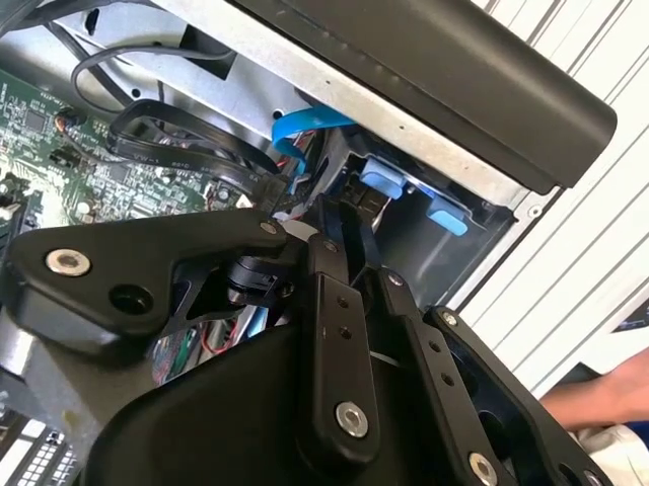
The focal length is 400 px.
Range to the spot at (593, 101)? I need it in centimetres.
13.6 centimetres.

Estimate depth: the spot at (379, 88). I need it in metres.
0.127 metres.

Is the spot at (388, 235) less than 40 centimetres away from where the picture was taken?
Yes.

